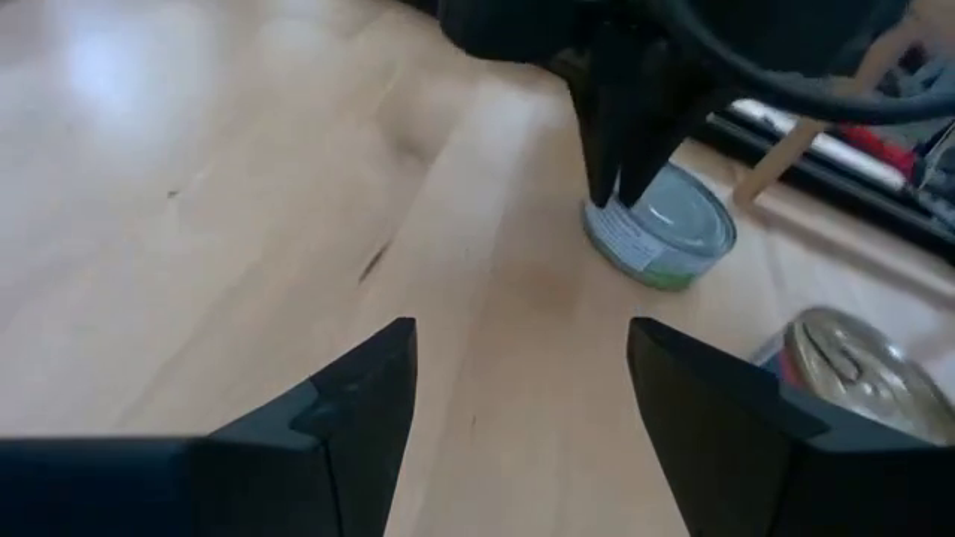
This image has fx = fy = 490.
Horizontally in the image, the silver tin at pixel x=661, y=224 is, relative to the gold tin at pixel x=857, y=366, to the left.
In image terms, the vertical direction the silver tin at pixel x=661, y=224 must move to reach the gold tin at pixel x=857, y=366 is down.
